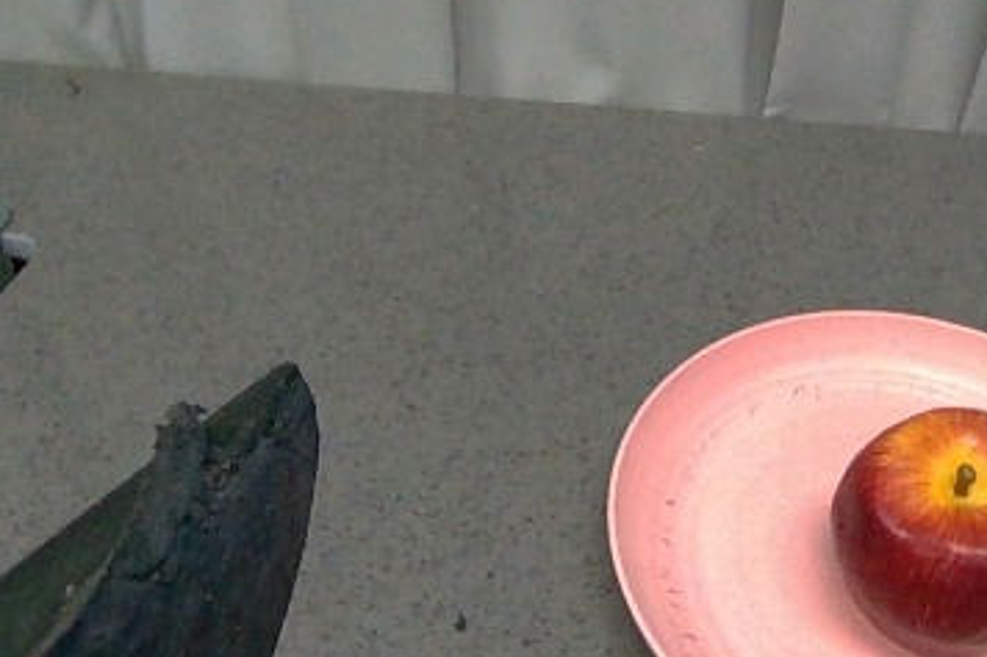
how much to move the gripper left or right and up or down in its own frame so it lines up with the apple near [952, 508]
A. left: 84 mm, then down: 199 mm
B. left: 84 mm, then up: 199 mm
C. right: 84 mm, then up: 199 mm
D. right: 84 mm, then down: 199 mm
D
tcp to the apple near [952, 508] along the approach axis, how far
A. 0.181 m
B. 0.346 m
A
